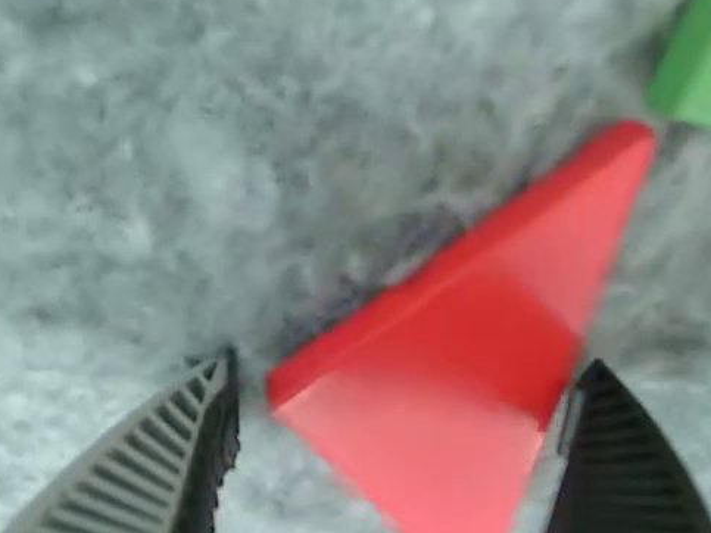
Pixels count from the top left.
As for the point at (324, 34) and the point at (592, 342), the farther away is the point at (592, 342).
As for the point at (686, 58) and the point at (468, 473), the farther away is the point at (468, 473).
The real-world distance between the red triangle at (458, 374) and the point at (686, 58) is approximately 0.055 meters.
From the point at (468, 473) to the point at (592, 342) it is 0.032 meters.
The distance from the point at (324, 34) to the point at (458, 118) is 0.023 meters.
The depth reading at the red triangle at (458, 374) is 0.109 meters.
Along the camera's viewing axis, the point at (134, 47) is 0.090 meters out.
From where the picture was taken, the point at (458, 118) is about 0.099 meters away.
